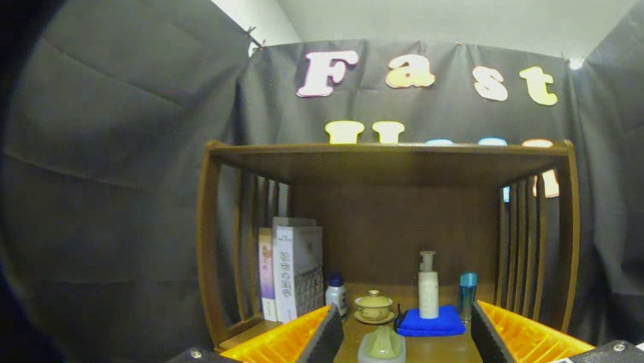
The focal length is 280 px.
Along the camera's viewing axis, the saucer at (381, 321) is 511 millimetres out.
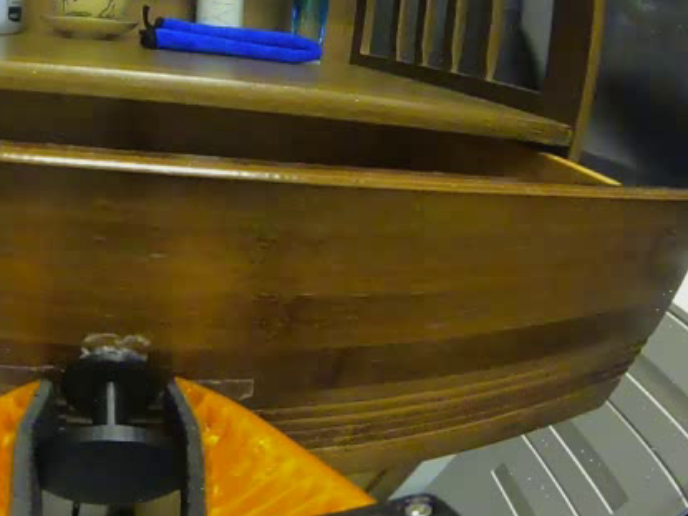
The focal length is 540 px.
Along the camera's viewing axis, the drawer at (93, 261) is 123 millimetres out.
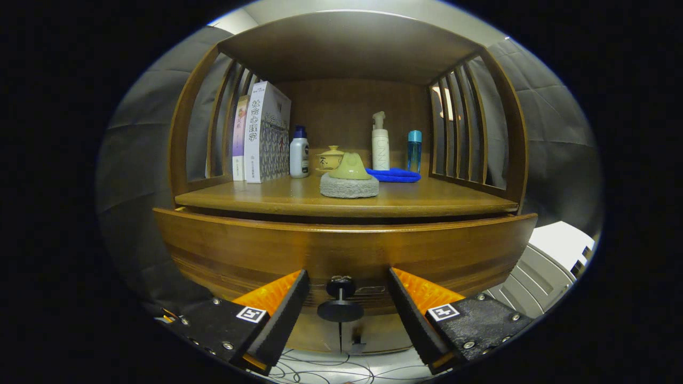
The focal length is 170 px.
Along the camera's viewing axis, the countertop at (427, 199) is 200 millimetres out.
